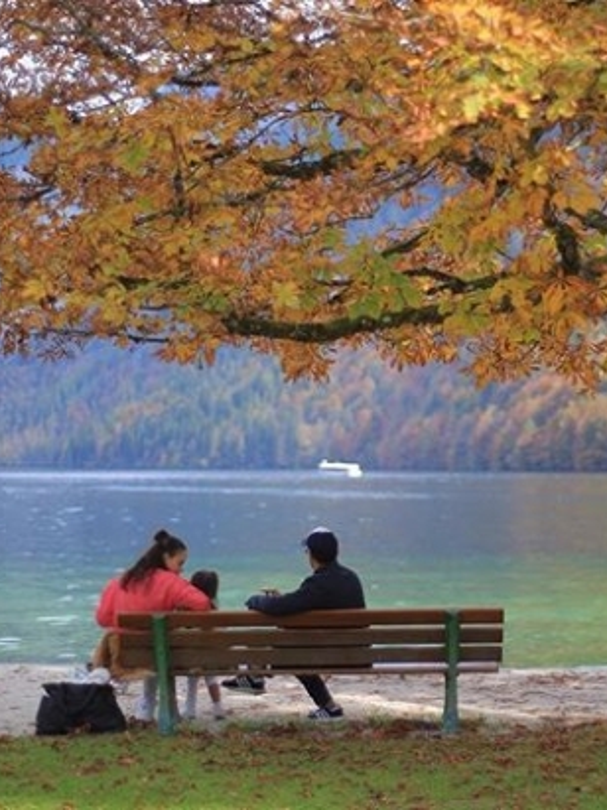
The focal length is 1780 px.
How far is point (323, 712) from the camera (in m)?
14.797
